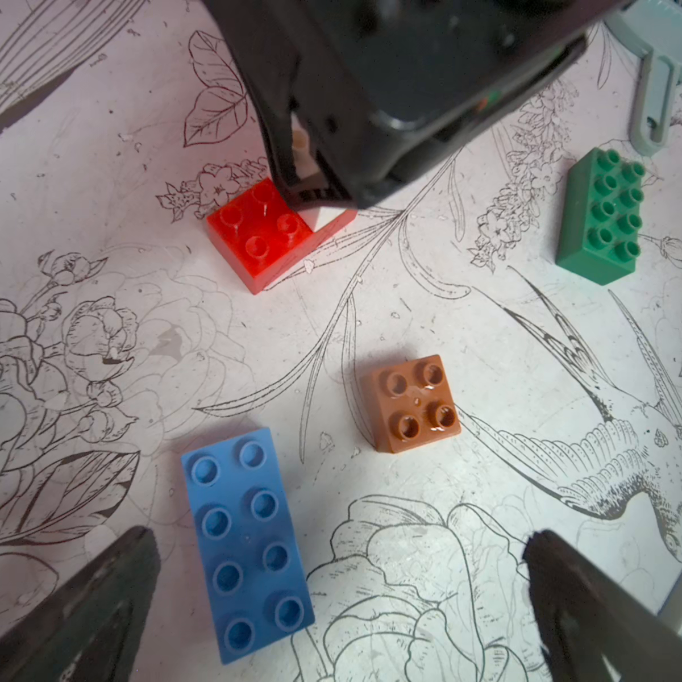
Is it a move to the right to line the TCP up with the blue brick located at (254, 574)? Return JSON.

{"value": false}

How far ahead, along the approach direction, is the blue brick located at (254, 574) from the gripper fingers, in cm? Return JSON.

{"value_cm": 2.0}

